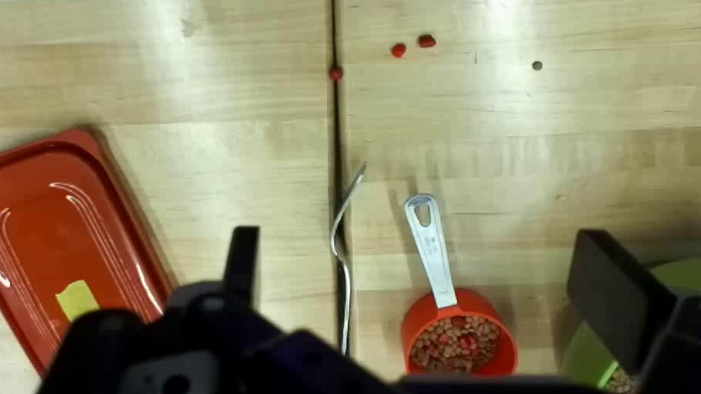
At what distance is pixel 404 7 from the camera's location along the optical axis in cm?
34.1

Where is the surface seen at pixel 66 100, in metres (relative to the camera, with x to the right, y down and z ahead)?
(-0.179, -0.061, 0.348)

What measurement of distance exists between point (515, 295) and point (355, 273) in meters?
0.113

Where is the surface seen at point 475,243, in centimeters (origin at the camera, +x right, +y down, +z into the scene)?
(8.4, 3.2, 39.0)

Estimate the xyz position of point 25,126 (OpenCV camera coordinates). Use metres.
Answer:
(-0.208, -0.045, 0.351)

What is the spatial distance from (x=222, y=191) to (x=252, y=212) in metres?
0.024

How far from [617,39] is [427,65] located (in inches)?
4.47

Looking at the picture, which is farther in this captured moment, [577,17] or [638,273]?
[577,17]

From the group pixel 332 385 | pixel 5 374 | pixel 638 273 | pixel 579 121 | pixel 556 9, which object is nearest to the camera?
pixel 332 385

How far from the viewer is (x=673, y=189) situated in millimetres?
384

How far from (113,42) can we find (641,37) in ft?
1.048

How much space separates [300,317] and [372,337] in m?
0.055

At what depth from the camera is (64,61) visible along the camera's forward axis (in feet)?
1.117

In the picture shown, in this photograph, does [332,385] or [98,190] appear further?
[98,190]

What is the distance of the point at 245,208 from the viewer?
1.231ft

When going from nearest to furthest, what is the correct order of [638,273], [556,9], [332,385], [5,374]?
[332,385] → [638,273] → [556,9] → [5,374]

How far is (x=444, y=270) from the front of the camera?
14.29 inches

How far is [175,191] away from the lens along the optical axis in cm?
36.9

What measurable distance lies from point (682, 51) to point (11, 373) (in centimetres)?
50.5

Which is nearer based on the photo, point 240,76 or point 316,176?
point 240,76

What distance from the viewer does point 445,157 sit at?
1.215ft

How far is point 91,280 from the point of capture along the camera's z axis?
37.2cm

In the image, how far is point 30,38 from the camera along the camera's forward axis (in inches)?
13.20
